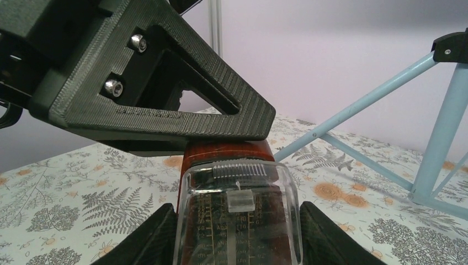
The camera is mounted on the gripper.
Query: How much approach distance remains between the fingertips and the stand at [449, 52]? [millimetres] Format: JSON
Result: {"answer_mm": 170}
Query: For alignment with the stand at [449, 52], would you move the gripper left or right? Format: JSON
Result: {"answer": "right"}
